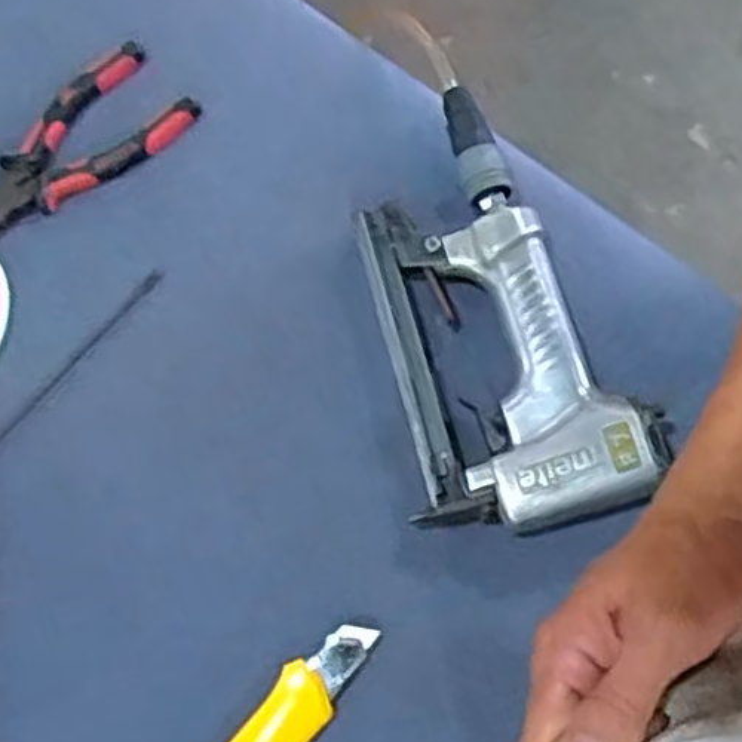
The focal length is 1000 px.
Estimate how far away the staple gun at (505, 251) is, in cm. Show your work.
Edges: (454, 84), (541, 531)
Physical size ≈ 24.6 cm
Size in the image = √((541 - 454)² + (531 - 84)²) = 455 px
Distance from the camera = focal length × physical size / size in the image = 1000 × 24.6 / 455 = 54.1 cm
